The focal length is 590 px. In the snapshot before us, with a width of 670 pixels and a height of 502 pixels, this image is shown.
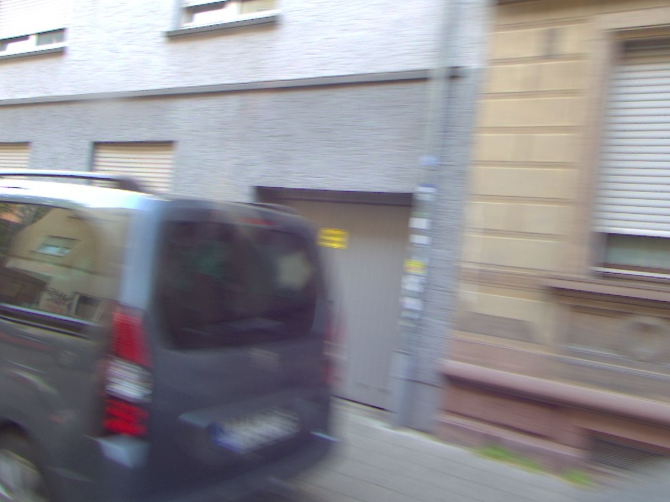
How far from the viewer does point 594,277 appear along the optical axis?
484 centimetres

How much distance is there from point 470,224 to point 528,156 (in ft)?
2.46

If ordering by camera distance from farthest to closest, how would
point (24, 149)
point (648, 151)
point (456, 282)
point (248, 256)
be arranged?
point (24, 149) → point (456, 282) → point (648, 151) → point (248, 256)

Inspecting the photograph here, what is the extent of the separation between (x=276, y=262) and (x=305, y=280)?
23 cm

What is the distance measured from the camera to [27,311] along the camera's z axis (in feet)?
8.70

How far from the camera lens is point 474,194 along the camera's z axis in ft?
17.5

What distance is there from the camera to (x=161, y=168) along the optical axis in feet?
26.0

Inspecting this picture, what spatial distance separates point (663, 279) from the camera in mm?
4642

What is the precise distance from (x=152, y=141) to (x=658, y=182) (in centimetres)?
605

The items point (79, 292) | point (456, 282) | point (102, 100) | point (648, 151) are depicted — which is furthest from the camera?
point (102, 100)

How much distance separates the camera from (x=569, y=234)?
4.80 metres

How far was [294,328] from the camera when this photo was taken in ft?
10.3

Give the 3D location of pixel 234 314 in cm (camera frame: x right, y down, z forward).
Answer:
(-48, 29, 281)

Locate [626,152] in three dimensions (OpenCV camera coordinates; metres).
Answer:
(2.44, -0.79, 4.82)

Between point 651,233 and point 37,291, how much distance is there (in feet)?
14.4

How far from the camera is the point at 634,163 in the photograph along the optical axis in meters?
4.77

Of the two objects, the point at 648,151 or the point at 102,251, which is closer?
the point at 102,251

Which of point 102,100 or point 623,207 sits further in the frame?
point 102,100

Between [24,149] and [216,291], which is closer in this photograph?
[216,291]

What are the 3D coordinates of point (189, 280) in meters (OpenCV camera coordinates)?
(-0.63, 0.13, 2.56)

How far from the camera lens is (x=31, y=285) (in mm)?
2737

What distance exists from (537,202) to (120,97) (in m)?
5.96

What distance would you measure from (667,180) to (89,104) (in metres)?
7.61
